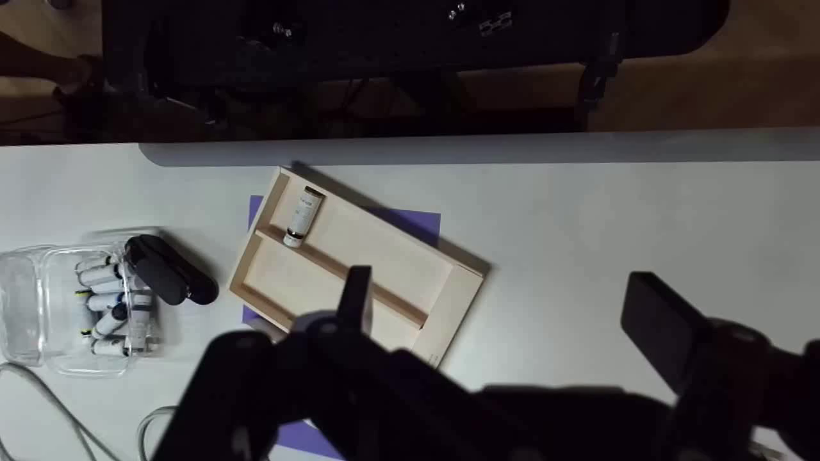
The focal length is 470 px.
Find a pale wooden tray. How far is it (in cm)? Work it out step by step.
Location: (289, 280)
Edge pixels: (250, 230), (452, 337)
Span in pixels = √((452 − 250)² + (337 − 230)²) = 229 px
True span ≈ 29.0 cm
Distance = focal length × true span ÷ span in pixels = 470 × 29.0 ÷ 229 = 59.5 cm
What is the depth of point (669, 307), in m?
0.134
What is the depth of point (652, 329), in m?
0.143
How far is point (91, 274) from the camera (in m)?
0.674
